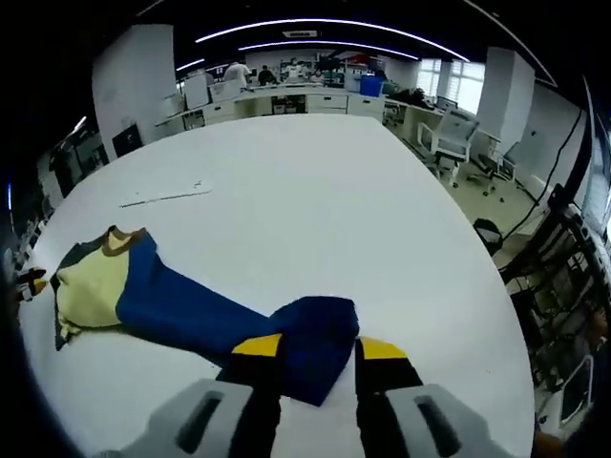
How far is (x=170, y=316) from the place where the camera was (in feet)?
0.504

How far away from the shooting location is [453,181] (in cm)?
191.5

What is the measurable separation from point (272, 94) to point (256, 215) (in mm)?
2066

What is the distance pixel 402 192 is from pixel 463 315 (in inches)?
8.85

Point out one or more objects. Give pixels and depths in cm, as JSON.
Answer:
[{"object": "pale strip", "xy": [164, 197], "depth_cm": 31.3}, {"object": "table", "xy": [334, 210], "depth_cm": 27.7}]

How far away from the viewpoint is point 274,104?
11.955 ft

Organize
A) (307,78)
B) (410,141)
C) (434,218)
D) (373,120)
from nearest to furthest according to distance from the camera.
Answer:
(434,218)
(373,120)
(410,141)
(307,78)

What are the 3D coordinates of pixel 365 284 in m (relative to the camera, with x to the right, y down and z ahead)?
(0.050, 0.041, 0.197)

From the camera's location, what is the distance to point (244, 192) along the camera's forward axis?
31.1 centimetres

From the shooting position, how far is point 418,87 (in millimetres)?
3381

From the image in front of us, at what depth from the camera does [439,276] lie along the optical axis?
20.1 cm

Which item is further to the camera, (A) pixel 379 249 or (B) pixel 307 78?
(B) pixel 307 78

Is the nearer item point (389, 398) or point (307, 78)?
point (389, 398)

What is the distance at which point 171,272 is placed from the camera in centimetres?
19.4

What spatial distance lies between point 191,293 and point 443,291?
0.890 ft

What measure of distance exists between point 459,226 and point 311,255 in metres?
0.240

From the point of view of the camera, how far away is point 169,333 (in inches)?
5.62

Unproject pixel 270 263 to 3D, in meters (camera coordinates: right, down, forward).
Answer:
(-0.049, 0.021, 0.214)
